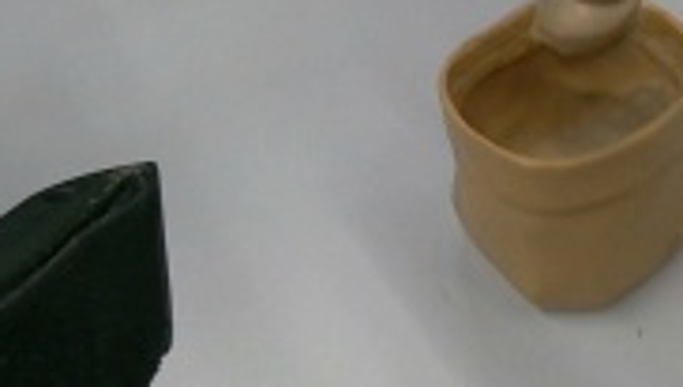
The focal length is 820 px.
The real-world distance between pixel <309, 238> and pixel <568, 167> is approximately 12.5 centimeters.
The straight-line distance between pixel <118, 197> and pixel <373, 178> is 23.3 centimeters.
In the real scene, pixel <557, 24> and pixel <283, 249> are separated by 13.0 centimeters, point to point.
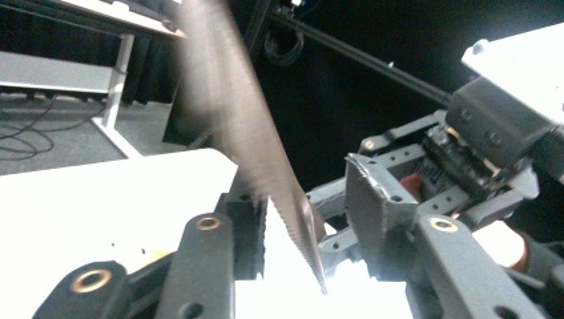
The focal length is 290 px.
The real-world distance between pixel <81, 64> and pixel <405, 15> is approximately 155.3 centimeters.
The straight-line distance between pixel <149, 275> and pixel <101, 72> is 184.1 centimeters.
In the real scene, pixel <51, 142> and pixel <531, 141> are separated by 182.2 centimeters, point to point.
